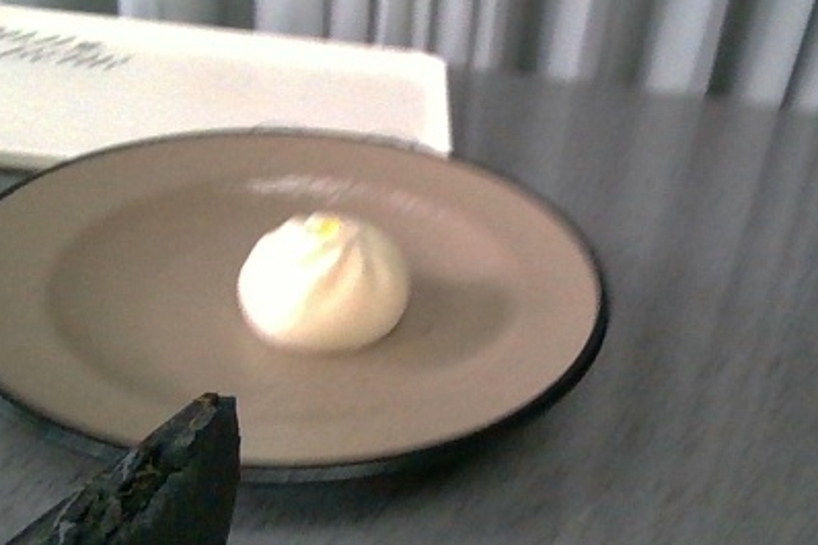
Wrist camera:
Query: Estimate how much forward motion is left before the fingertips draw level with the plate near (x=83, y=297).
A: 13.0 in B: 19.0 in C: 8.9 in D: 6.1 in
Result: D
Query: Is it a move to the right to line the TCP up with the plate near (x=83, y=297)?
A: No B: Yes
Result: A
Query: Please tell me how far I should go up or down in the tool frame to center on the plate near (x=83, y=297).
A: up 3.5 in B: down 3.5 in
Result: B
